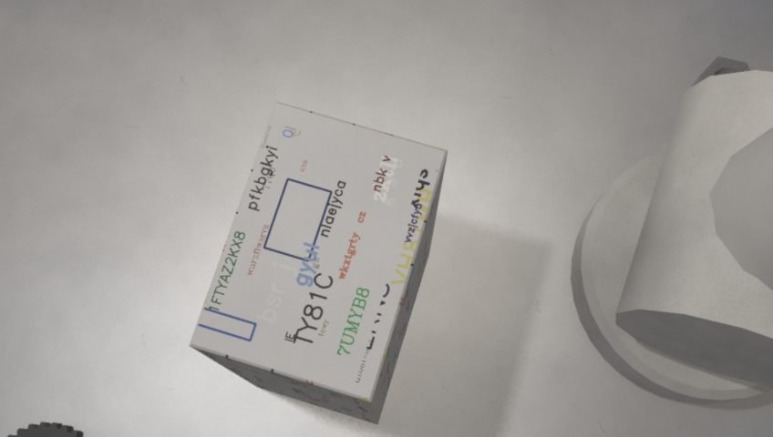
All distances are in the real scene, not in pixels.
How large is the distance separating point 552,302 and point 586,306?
2.9cm

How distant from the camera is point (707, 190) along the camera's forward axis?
363 mm

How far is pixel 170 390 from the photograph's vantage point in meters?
0.47

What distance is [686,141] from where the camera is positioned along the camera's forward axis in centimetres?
38.4

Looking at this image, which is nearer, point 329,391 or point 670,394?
point 329,391

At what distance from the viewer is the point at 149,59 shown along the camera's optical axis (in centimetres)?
51.4

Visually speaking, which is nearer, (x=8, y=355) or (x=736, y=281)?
(x=736, y=281)

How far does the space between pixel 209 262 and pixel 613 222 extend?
0.646ft

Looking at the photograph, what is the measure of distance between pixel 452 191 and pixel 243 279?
199 mm

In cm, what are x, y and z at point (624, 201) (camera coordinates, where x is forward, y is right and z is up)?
(45.8, 11.1, 0.8)

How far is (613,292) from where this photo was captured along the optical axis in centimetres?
44.7

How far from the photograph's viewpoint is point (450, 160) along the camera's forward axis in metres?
0.50

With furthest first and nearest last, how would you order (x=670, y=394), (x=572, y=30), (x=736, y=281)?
(x=572, y=30) → (x=670, y=394) → (x=736, y=281)

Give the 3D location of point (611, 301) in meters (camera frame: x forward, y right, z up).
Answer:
(0.446, 0.102, -0.038)

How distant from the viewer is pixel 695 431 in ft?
1.53

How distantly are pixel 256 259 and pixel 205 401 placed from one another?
176 mm

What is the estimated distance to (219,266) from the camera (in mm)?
317

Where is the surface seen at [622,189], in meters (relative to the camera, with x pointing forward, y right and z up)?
(0.459, 0.110, 0.013)

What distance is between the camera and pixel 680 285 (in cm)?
35.4

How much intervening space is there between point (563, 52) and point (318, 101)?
0.13 meters

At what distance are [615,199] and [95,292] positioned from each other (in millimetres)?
255

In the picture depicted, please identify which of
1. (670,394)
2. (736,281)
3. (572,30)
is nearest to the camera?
(736,281)

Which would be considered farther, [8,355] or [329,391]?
[8,355]
